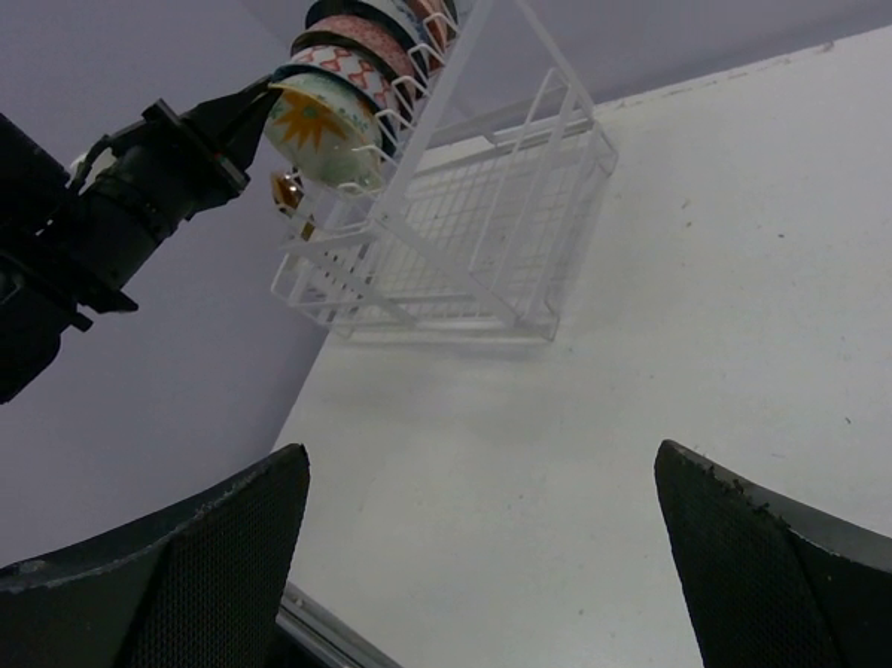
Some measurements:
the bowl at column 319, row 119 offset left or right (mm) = left by 142
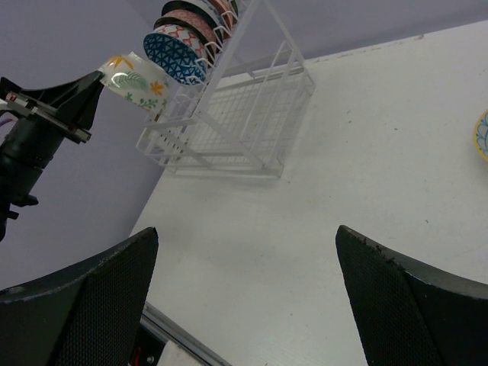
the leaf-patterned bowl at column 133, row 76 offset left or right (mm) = left by 157
